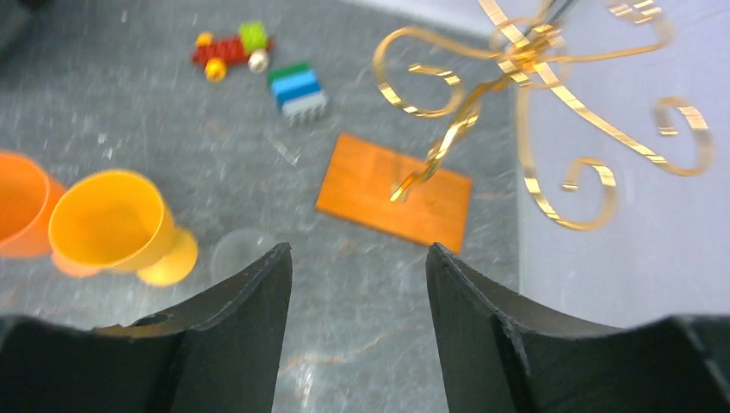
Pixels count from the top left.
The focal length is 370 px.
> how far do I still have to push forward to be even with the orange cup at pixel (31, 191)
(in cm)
15.0
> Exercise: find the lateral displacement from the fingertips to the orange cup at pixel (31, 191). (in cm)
31.1 to the left
